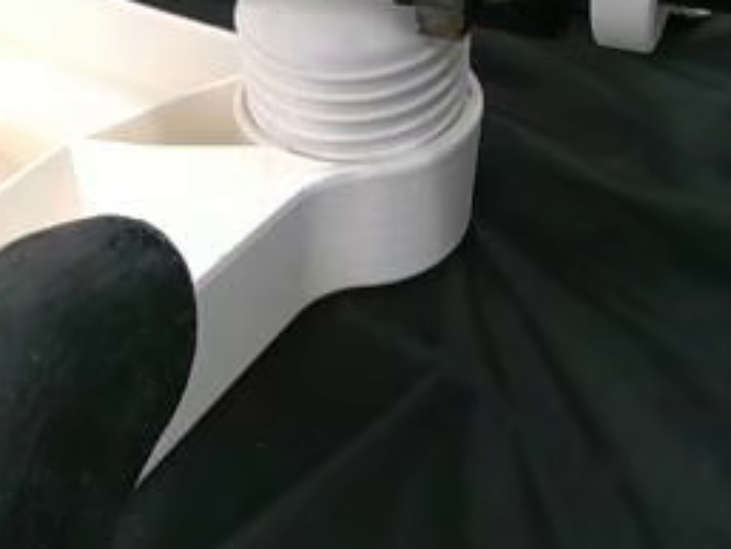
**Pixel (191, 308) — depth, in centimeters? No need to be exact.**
Around 10 centimeters

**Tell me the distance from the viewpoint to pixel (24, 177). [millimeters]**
Around 241 millimeters

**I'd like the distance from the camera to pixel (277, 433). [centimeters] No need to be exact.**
Around 24 centimeters

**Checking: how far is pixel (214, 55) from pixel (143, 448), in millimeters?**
Around 198 millimeters

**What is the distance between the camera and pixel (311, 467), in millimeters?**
Around 231 millimeters

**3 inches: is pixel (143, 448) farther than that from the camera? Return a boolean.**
True

